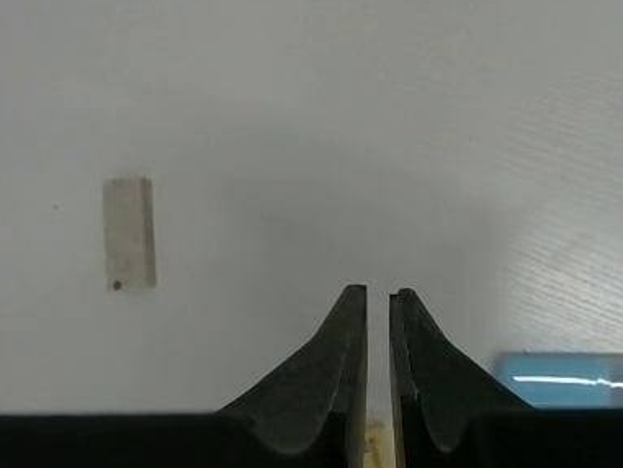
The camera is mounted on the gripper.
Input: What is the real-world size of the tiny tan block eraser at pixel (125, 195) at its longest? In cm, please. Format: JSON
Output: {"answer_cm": 5.5}
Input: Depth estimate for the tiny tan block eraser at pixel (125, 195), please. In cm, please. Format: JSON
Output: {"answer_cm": 31.8}
